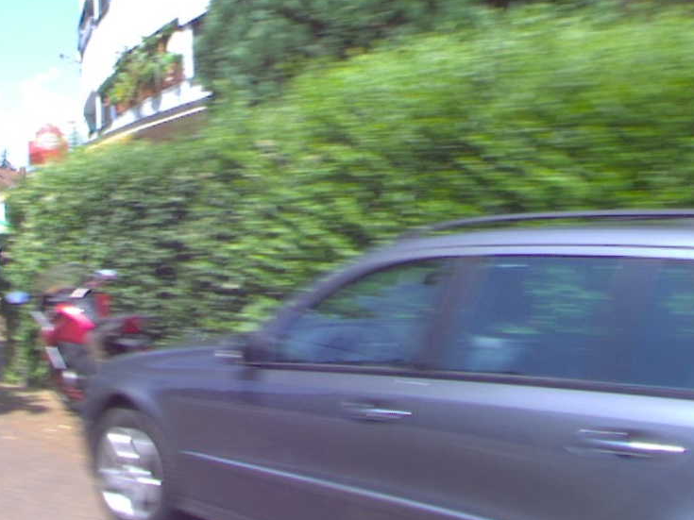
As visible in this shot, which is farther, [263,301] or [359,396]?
[263,301]

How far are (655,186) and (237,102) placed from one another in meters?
3.38

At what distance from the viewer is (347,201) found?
5.72 metres

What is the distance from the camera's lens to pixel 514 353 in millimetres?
4836

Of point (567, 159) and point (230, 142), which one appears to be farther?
point (230, 142)

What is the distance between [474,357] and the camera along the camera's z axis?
3220 millimetres

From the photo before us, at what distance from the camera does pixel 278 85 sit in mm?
7363

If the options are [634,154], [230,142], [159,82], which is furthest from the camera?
[159,82]

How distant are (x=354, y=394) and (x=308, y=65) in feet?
10.3

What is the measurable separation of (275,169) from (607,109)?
7.44 ft

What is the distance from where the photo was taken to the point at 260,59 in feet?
22.9

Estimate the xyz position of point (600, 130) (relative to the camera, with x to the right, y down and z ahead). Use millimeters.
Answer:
(1238, -620, 4880)

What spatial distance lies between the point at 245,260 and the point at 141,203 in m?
1.57

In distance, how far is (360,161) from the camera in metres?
5.77

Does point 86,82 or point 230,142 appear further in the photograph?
point 86,82

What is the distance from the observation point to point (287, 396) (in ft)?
11.9

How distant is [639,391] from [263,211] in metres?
3.95

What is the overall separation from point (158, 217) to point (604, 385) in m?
5.06

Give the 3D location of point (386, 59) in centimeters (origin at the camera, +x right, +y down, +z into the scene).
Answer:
(26, -134, 658)

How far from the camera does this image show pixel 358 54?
693 centimetres

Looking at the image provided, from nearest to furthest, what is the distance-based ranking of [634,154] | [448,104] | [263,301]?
[634,154] → [448,104] → [263,301]

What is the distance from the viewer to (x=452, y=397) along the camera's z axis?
10.1 ft

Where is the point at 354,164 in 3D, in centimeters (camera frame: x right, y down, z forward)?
(3, -56, 571)
